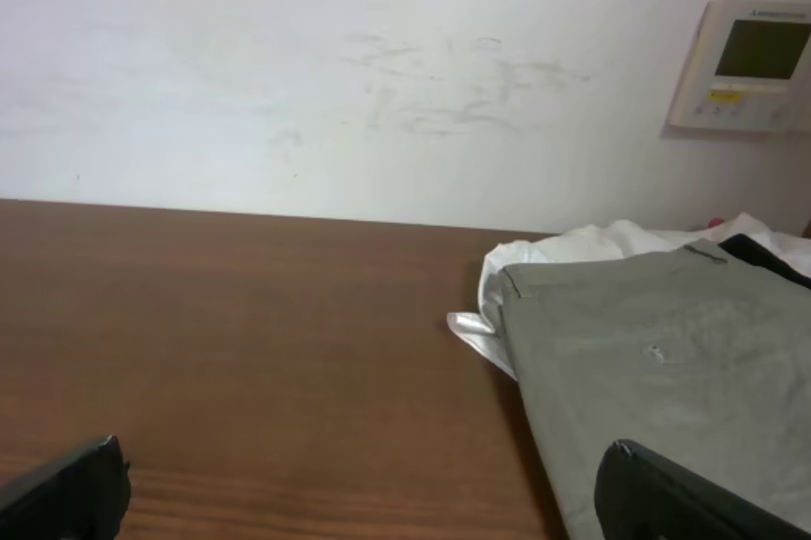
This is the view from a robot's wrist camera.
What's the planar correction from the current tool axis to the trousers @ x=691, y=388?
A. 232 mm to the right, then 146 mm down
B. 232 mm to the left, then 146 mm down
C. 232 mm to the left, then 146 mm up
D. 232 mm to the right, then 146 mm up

A

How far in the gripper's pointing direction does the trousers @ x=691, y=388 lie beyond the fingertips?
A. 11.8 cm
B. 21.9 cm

B

